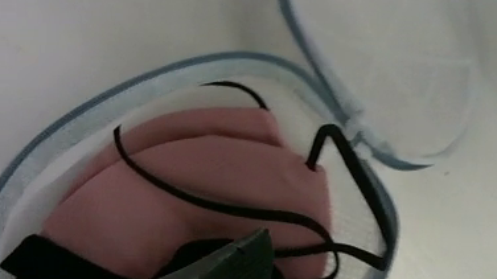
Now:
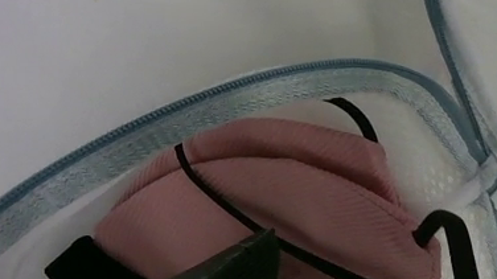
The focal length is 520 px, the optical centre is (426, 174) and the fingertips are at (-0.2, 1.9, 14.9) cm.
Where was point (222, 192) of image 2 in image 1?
[158, 174]
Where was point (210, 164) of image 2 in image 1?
[145, 152]
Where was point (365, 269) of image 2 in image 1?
[274, 203]
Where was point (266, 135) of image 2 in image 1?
[184, 122]
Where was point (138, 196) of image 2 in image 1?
[81, 190]
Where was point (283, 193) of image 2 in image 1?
[205, 163]
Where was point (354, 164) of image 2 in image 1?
[255, 129]
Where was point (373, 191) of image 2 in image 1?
[271, 144]
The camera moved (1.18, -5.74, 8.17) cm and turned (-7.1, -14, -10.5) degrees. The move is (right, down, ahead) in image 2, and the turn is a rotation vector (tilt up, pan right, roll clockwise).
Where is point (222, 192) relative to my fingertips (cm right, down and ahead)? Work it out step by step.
Match in image 1: (158, 174)
Lens distortion: small
Without the rotation = (158, 174) rotated by (7.1, 14, 10.5) degrees = (310, 78)
Parallax in y = 78 - 192 = -114 px
Pixels from centre = 78 - 174 = -96 px
Depth = (focal length * move down - pixels from centre * move ahead) / parallax = (520 * (-5.74) - (-96) * 8.17) / (-114) = (-2984.8 - (-784.32)) / (-114) = -2200.48 / (-114) = 19.3 cm
Right of the camera = (x - centre x) * depth / focal length = (222 - 426) * 19.3 / 520 = -7.6 cm
Down from the camera = (y - centre y) * depth / focal length = (192 - 174) * 19.3 / 520 = 0.7 cm
Offset = (right, down, depth) - fingertips = (-7.6, 0.7, 19.3) - (-0.2, 1.9, 14.9) = (-7.4, -1.2, 4.4) cm
Is that point where the fingertips would close? no
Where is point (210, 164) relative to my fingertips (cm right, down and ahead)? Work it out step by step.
Match in image 1: (145, 152)
Lens distortion: small
Without the rotation = (145, 152) rotated by (7.1, 14, 10.5) degrees = (302, 56)
Parallax in y = 56 - 164 = -108 px
Pixels from centre = 56 - 174 = -118 px
Depth = (focal length * move down - pixels from centre * move ahead) / parallax = (520 * (-5.74) - (-118) * 8.17) / (-108) = (-2984.8 - (-964.06)) / (-108) = -2020.74 / (-108) = 18.7 cm
Right of the camera = (x - centre x) * depth / focal length = (210 - 426) * 18.7 / 520 = -7.8 cm
Down from the camera = (y - centre y) * depth / focal length = (164 - 174) * 18.7 / 520 = -0.4 cm
Offset = (right, down, depth) - fingertips = (-7.8, -0.4, 18.7) - (-0.2, 1.9, 14.9) = (-7.6, -2.3, 3.8) cm
Is that point where the fingertips would close? no
